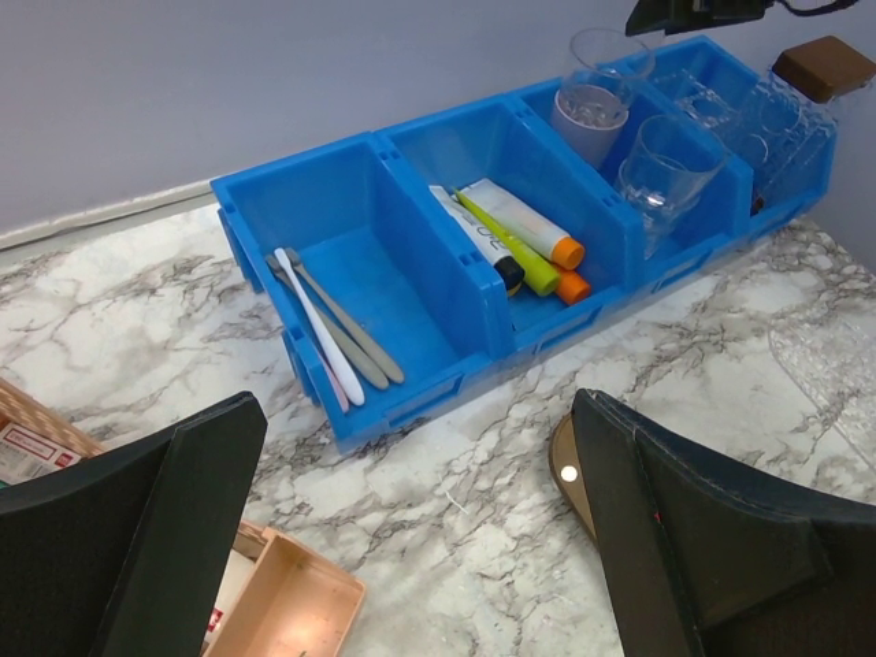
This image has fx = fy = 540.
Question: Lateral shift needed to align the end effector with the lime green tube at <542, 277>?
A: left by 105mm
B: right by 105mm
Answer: B

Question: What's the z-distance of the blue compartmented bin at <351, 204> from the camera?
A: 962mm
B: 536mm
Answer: B

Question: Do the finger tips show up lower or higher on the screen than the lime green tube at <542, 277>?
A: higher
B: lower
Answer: B

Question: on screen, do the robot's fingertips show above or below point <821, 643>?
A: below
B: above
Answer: B

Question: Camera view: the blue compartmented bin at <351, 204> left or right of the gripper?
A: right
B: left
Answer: B

